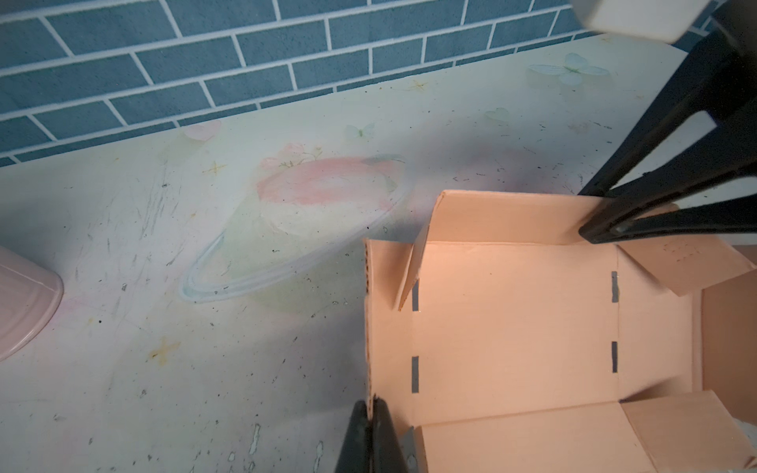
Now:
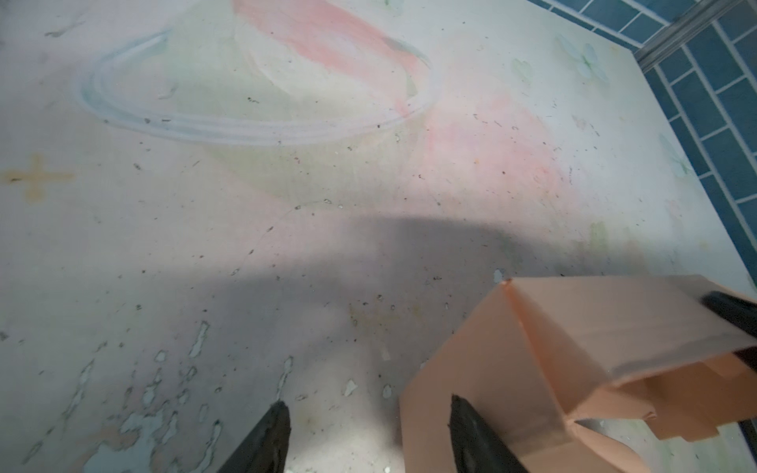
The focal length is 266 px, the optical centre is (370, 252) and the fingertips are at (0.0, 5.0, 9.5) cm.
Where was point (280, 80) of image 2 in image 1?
[292, 228]
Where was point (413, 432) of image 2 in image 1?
out of view
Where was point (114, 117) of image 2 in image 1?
[199, 298]
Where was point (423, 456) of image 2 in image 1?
out of view
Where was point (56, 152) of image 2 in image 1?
[172, 332]
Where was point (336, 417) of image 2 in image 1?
out of view
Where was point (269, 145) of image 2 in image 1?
[289, 277]
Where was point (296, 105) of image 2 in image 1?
[304, 240]
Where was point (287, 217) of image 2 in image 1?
[306, 325]
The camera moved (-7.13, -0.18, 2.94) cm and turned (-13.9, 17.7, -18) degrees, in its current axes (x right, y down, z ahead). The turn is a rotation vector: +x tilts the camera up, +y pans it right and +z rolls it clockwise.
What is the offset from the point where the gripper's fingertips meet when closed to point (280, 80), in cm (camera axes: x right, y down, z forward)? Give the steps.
Same point in image 1: (292, 228)
Lens distortion: small
Corrected for the turn = (292, 228) rotated by (13.9, -17.7, 18) degrees = (208, 107)
Shift in x = 208 − 280 = -72 px
Pixels from centre = 208 − 370 = -162 px
Depth = (focal length × move right − pixels from centre × move ahead) ÷ shift = (266 × (-7.13) − (-162) × 2.94) ÷ (-72) = (-1896.58 − (-476.28)) ÷ (-72) = -1420.3 ÷ (-72) = 19.7 cm
Right of the camera ≈ -6.7 cm
Down from the camera ≈ -12.0 cm
From the fingertips = (right, down, depth) − fingertips = (-6.7, -12.0, 19.7) − (0.0, 5.0, 9.5) = (-6.7, -17.0, 10.2) cm
Is that point where the fingertips would close? no
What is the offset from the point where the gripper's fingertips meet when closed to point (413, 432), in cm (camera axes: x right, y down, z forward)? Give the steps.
Same point in image 1: out of view, so can't triangulate
Estimated depth ≈ 13.7 cm
Right of the camera ≈ 2.2 cm
Down from the camera ≈ 8.6 cm
From the fingertips = (right, down, depth) − fingertips = (2.2, 8.6, 13.7) − (0.0, 5.0, 9.5) = (2.2, 3.6, 4.2) cm
Is that point where the fingertips would close? no
